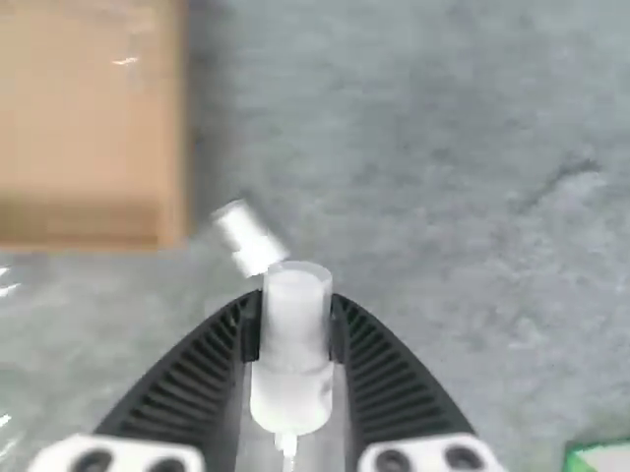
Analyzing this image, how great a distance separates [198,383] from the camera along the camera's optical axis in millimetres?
95

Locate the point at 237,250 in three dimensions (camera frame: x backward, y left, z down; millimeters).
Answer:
(-266, 51, 8)

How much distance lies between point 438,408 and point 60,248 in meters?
0.227

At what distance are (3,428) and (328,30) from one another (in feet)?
0.982

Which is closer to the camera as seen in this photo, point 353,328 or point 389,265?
point 353,328

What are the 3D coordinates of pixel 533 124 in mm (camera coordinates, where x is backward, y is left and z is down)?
(-283, -133, -71)

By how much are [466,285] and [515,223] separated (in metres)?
0.051

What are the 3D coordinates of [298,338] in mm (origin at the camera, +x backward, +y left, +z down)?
(-123, 7, 28)

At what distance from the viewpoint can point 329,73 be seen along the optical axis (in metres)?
0.263

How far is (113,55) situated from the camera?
0.806ft

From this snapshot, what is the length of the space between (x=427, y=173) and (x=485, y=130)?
4.6 cm

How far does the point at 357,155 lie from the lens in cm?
27.0

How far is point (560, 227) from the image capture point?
11.53 inches

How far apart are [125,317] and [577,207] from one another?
0.956 ft

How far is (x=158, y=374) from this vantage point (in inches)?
3.75

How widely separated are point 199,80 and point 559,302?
26.9cm

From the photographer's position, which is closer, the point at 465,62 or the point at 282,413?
the point at 282,413

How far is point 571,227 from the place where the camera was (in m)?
0.294

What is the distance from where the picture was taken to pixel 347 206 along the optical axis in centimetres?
27.2

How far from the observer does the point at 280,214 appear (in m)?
0.267

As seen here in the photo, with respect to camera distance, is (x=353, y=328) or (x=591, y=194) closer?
(x=353, y=328)
